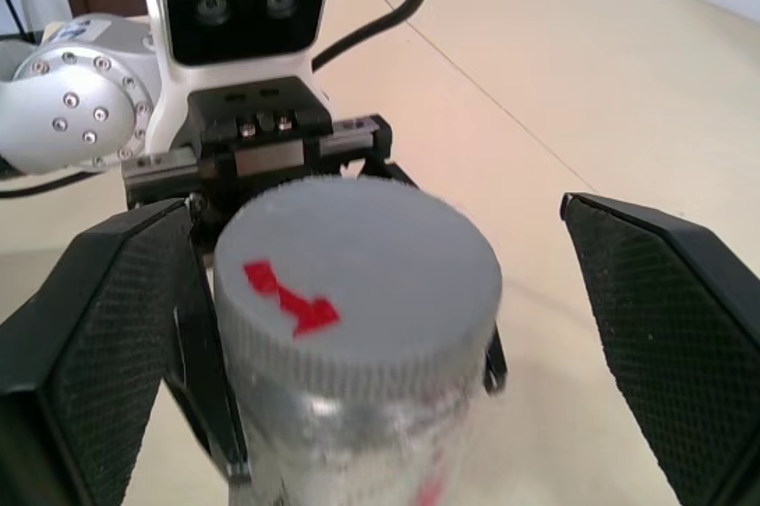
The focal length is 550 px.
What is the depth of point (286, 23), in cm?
14.4
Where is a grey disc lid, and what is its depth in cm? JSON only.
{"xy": [406, 273], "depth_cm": 8.8}
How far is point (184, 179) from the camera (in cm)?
14.1
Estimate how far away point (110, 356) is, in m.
0.067
